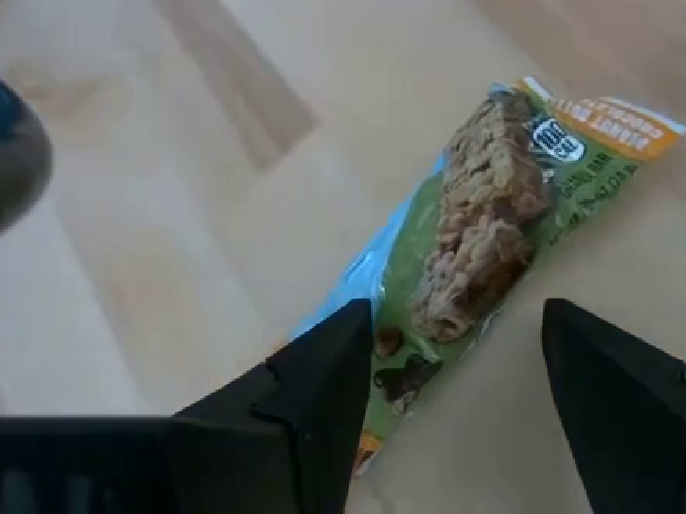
Find the gripper displacement, left-right and up-down in the camera view, that aligns it with the green-tan shiny wrapped granola bar near <498, 218>. Report lengths in inches.
Right: 0.2 in, then up: 1.0 in
